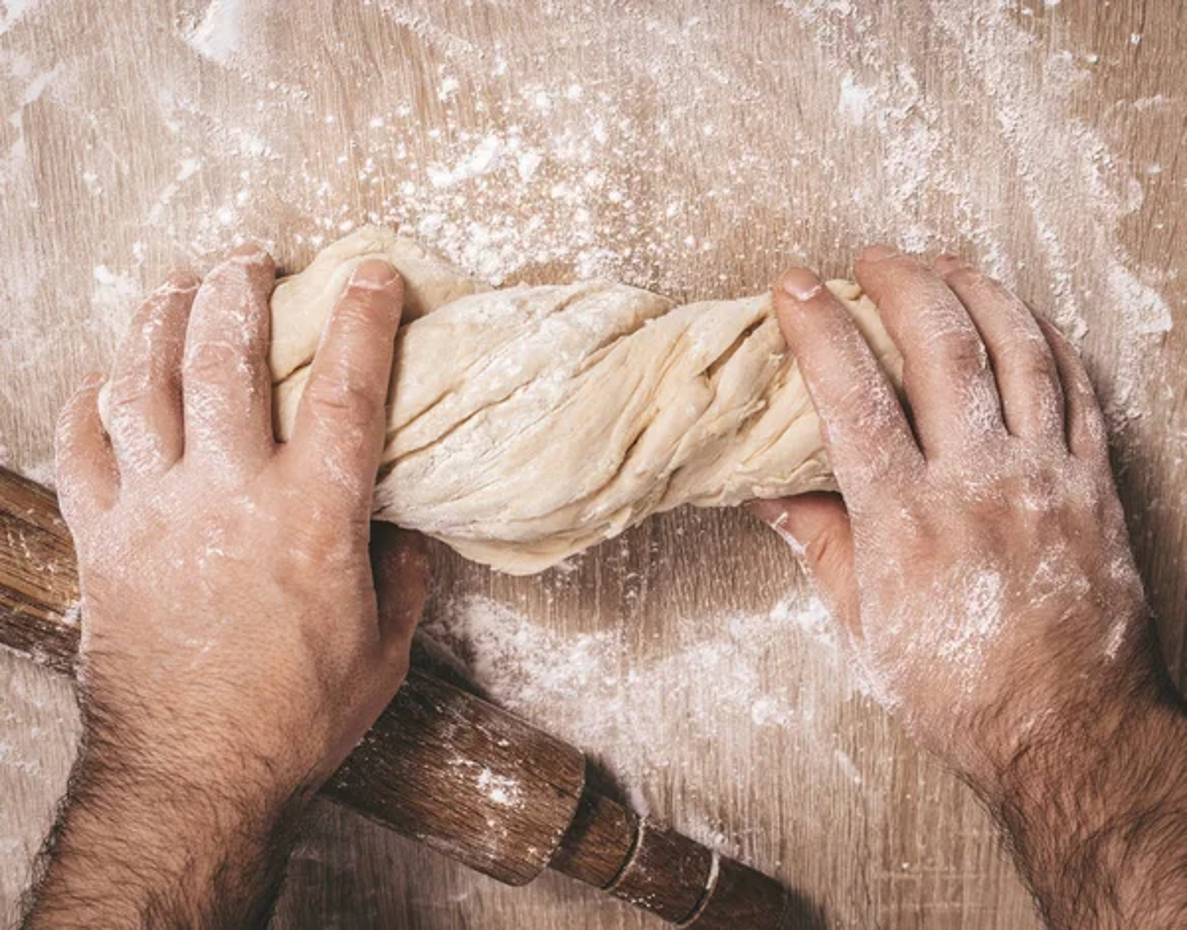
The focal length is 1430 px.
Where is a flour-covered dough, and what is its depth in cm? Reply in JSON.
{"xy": [562, 400], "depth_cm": 44.3}
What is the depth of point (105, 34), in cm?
49.9
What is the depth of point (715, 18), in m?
0.499
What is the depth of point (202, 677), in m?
0.446
